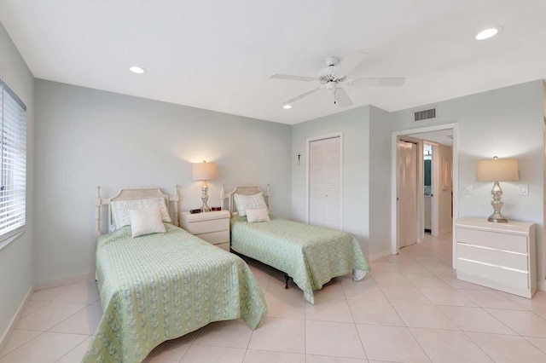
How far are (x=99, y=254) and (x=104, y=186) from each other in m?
1.08

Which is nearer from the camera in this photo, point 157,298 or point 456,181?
point 157,298

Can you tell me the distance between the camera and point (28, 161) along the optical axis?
2.54 m

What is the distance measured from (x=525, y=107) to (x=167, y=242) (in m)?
4.32

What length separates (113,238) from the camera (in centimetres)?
273

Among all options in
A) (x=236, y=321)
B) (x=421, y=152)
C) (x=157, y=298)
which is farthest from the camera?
(x=421, y=152)

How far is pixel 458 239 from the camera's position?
3027mm

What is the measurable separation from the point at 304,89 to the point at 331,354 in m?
2.71

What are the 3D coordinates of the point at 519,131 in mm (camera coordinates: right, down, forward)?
(2904, -587, 2881)

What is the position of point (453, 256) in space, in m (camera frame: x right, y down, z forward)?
(2.47, 1.03, 3.36)

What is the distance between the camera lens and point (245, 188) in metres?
4.34

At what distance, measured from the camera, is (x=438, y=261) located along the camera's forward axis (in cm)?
377

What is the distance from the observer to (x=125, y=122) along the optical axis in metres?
3.27

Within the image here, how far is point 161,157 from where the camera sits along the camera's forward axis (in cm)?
354

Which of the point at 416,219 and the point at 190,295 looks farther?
the point at 416,219

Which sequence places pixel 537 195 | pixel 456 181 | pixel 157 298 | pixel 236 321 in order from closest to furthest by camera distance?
pixel 157 298 < pixel 236 321 < pixel 537 195 < pixel 456 181

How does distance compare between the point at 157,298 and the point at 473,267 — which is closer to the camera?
the point at 157,298

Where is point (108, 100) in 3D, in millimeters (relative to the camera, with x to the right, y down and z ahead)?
(-2116, -1039, 3156)

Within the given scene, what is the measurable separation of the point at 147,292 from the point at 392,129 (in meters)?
4.03

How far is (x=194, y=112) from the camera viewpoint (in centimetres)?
383

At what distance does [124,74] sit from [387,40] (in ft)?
8.54

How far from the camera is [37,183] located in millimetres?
2754

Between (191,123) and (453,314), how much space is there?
156 inches
